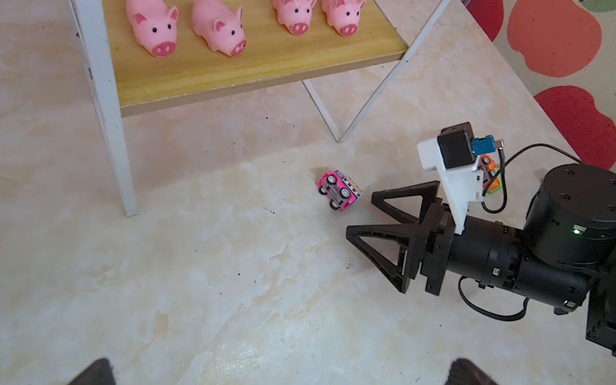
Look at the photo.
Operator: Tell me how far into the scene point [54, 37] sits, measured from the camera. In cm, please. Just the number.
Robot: 40.9
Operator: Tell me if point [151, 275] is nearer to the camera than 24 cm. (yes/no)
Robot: No.
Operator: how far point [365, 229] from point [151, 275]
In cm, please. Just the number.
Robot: 21.7
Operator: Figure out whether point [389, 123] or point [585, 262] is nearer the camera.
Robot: point [585, 262]
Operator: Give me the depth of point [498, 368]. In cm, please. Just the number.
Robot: 41.8
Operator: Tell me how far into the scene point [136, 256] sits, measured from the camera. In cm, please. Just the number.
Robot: 33.6
